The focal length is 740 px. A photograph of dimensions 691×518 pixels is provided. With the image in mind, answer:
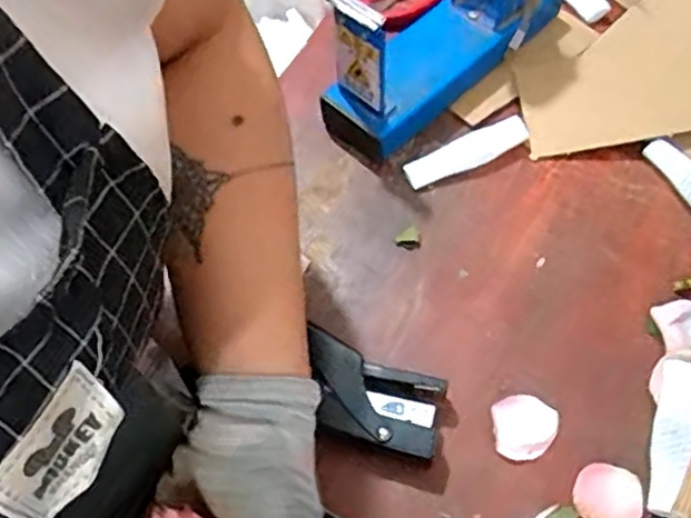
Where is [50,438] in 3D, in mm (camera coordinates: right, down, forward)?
(-84, 51, 208)

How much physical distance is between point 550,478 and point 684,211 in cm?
21.2

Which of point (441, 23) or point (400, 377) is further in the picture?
point (441, 23)

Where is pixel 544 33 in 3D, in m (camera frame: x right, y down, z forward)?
(0.153, -0.173, 0.570)

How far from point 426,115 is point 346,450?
0.259 m

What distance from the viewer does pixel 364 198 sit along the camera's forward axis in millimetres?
520

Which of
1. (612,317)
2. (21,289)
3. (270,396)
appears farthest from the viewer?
(612,317)

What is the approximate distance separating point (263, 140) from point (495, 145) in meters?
0.230

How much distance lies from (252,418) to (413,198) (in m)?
0.233

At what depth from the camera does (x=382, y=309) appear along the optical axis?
482mm

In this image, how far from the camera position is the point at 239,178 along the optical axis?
34.7 centimetres

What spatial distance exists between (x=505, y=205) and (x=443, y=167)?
0.051 m

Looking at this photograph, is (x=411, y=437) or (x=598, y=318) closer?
(x=411, y=437)

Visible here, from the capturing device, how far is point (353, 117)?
52.2cm

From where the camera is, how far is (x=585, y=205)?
1.704ft

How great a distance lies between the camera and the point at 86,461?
8.85 inches

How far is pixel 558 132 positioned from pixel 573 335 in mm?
185

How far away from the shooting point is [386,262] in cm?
49.9

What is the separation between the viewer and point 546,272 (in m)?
0.494

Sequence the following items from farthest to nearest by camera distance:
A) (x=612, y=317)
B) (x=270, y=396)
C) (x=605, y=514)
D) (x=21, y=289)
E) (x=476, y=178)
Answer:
(x=476, y=178), (x=612, y=317), (x=605, y=514), (x=270, y=396), (x=21, y=289)

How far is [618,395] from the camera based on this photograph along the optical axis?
1.452ft

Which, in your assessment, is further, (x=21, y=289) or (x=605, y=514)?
(x=605, y=514)

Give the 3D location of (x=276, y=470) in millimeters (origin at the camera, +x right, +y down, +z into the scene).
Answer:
(-30, 93, 322)
